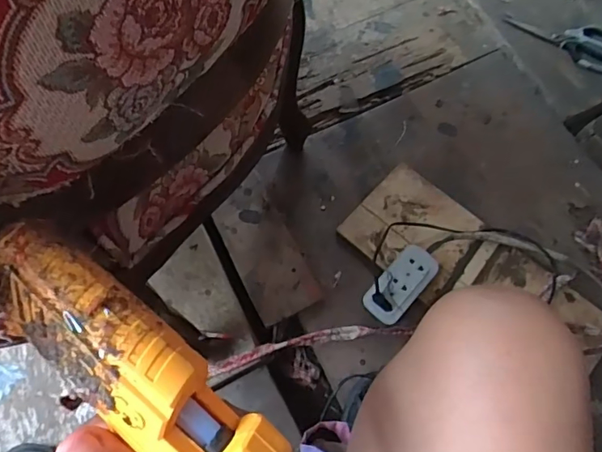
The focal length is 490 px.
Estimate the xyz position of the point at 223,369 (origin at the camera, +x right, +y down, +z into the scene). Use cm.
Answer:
(-10.8, 20.2, 69.8)

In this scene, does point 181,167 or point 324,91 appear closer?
point 181,167

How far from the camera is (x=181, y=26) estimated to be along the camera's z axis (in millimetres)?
225

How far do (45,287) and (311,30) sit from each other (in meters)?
0.895

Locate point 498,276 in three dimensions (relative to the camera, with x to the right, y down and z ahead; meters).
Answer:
(0.305, 0.078, 0.754)

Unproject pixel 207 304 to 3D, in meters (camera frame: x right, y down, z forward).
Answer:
(-0.139, 0.116, 0.742)

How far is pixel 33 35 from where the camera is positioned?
0.168 metres

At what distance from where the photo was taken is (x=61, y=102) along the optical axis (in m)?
0.198

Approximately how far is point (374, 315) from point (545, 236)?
32.1cm

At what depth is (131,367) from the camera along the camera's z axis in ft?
0.650

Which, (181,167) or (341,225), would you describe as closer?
(181,167)

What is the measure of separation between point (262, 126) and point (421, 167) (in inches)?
19.01

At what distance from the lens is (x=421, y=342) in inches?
12.85

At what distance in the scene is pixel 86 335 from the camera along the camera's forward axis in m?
0.198

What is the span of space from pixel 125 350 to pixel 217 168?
237mm

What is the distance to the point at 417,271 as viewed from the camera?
724 mm

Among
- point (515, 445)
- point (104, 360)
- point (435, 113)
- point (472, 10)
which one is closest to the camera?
point (104, 360)

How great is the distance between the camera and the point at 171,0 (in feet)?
0.688

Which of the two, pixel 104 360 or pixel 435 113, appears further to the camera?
pixel 435 113

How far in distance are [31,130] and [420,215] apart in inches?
26.22

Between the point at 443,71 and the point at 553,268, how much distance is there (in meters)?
0.424

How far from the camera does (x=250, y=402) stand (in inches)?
27.55

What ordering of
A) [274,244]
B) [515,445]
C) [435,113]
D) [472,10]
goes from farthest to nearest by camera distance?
[472,10] > [435,113] > [274,244] > [515,445]
